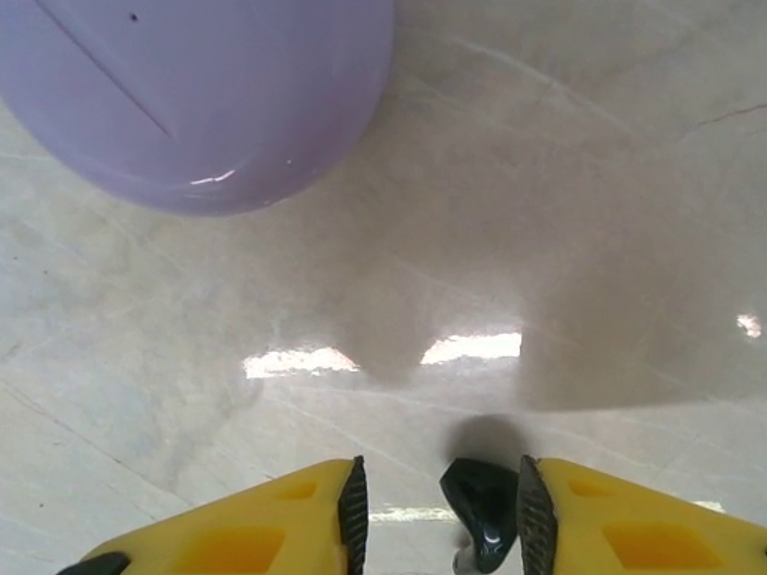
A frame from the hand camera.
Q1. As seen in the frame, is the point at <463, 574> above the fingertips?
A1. No.

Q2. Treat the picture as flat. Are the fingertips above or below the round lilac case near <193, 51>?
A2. Below.

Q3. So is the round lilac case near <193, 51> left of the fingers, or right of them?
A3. Left.

